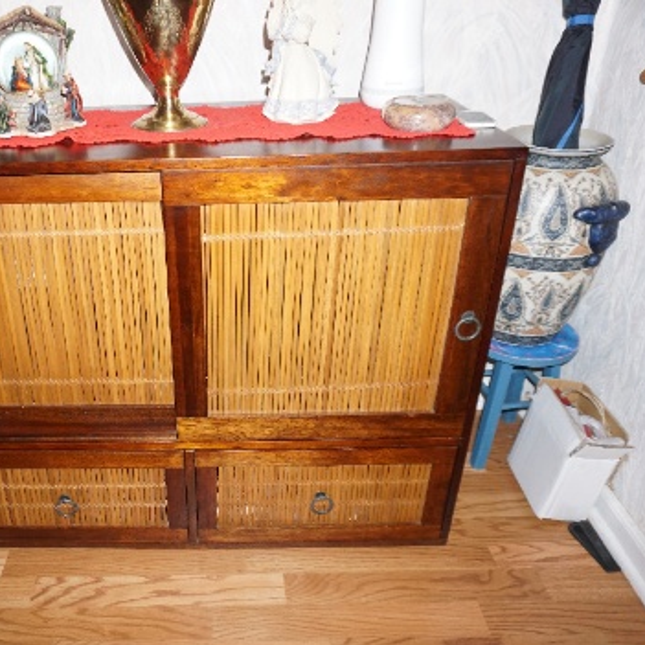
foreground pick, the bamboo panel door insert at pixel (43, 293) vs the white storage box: The bamboo panel door insert
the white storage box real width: 0.21 meters
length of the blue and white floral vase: 0.37 meters
